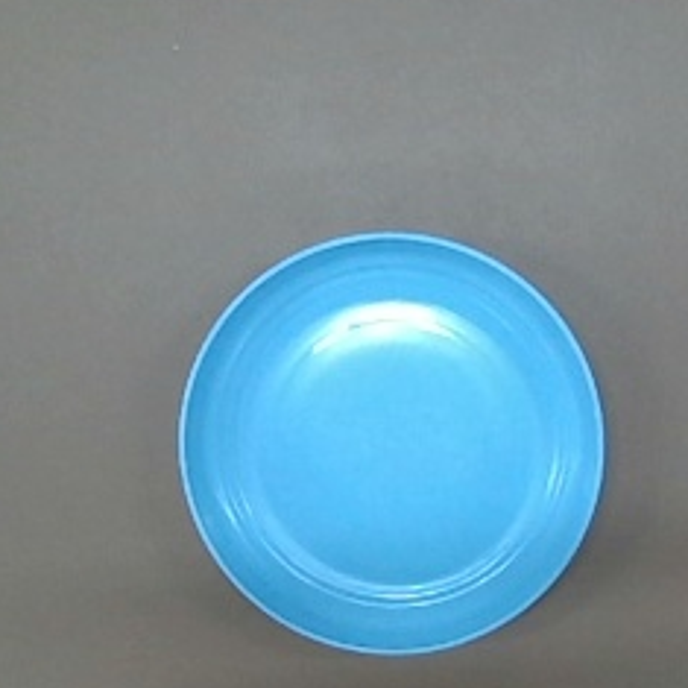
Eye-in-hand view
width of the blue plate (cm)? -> Around 20 centimeters.
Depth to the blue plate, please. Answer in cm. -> Around 55 centimeters.
